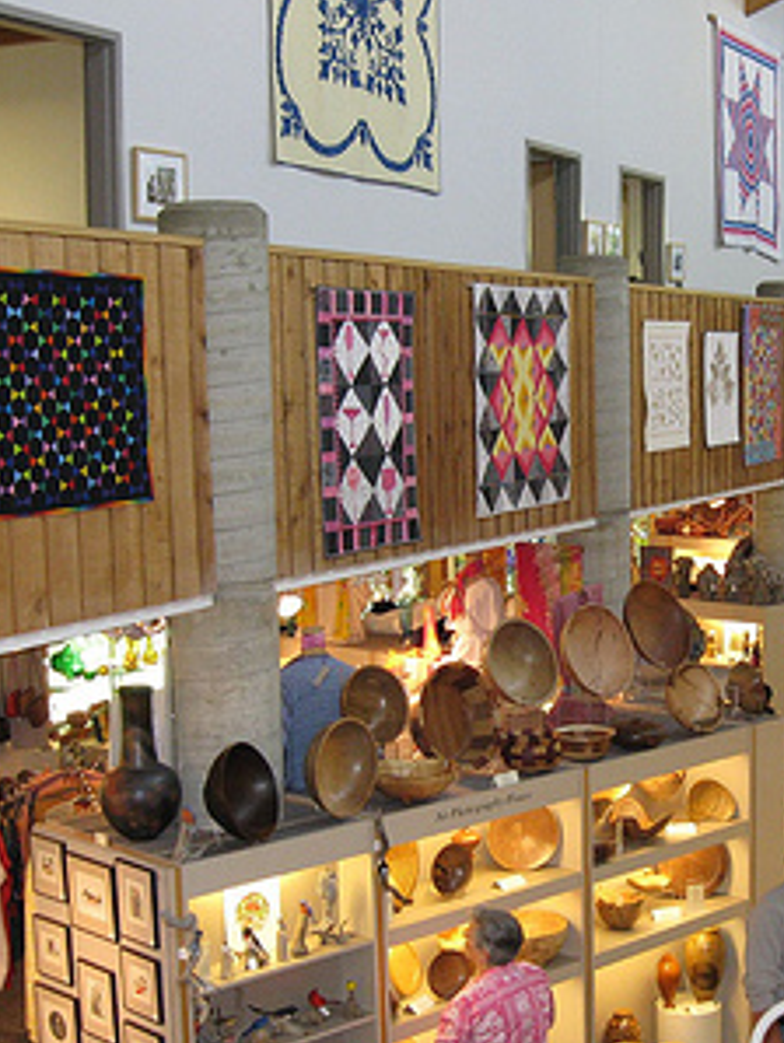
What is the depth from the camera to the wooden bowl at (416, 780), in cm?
649.0
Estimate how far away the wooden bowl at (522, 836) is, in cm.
711.7
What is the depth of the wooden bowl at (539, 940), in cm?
701.8
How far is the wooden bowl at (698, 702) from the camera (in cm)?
780.5
